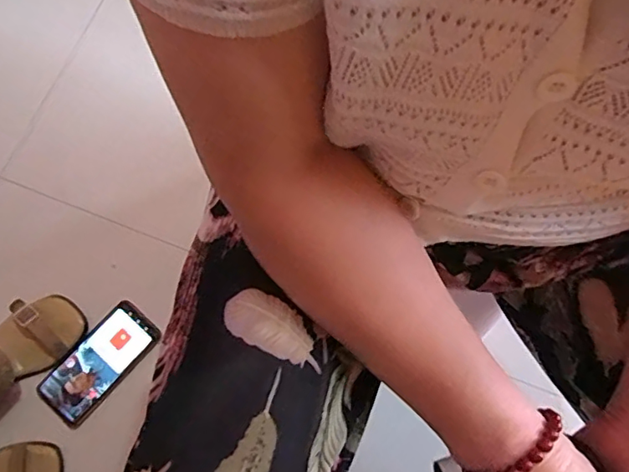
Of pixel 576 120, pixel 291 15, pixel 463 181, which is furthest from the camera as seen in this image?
pixel 463 181

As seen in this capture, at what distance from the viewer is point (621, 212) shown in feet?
1.088

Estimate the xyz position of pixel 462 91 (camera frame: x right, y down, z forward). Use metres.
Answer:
(0.058, -0.057, 0.213)

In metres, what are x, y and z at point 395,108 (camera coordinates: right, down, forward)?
(0.033, -0.052, 0.220)

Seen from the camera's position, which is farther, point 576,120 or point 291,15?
point 576,120

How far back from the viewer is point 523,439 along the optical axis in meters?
0.301

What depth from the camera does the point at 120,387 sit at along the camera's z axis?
73.4cm

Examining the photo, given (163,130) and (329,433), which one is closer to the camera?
(329,433)

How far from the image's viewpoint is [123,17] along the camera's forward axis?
2.975 feet

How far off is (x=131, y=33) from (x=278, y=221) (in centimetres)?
74.7

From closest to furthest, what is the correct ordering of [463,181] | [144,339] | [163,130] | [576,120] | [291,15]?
[291,15], [576,120], [463,181], [144,339], [163,130]

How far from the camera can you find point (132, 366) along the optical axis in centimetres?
74.1

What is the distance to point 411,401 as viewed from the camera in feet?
1.035

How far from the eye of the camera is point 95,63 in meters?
0.887

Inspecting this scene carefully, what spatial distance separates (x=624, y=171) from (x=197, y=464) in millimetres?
250

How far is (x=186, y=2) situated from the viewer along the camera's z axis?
178 mm

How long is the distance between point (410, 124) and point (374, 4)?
67 mm

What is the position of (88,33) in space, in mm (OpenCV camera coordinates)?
(-376, -335, 896)

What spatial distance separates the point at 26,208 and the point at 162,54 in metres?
0.724

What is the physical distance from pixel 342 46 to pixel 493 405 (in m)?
0.215

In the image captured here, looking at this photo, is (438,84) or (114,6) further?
(114,6)

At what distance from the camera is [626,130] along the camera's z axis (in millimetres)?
239

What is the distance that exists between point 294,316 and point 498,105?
156mm
